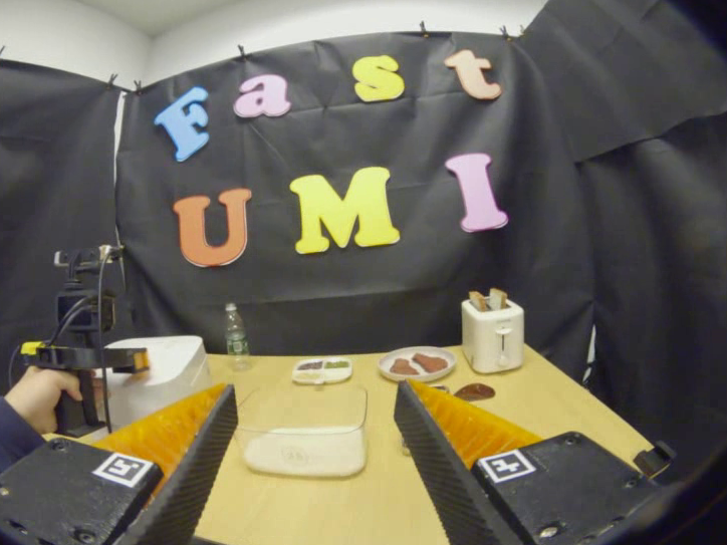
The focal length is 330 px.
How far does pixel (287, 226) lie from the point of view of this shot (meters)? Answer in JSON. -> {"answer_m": 1.086}
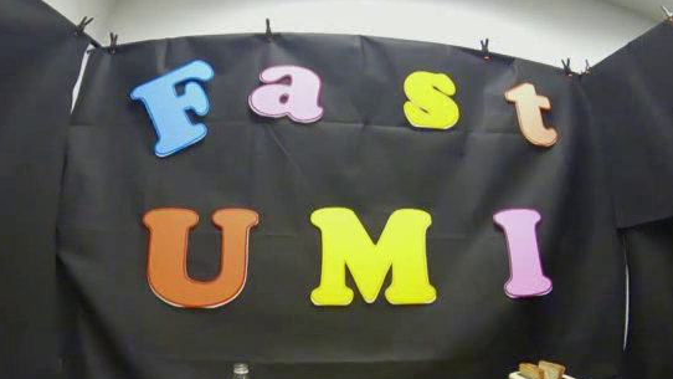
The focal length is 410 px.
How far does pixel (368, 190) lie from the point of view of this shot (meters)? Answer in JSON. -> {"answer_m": 1.099}
